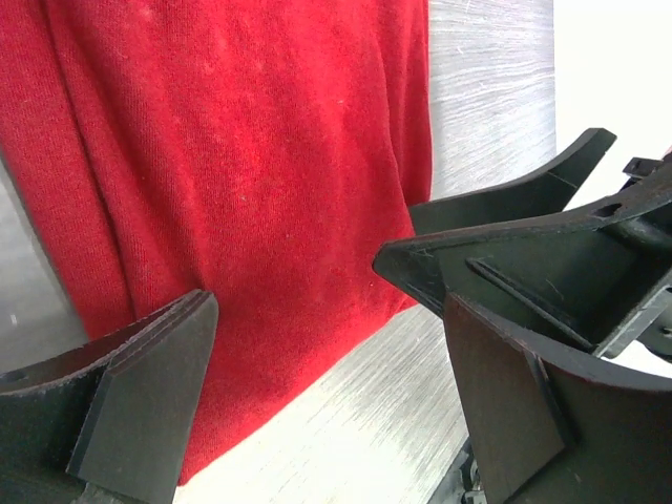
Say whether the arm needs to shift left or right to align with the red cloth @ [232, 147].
left
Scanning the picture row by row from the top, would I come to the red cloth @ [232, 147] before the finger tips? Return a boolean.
True
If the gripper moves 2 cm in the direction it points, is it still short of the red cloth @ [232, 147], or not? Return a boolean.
True
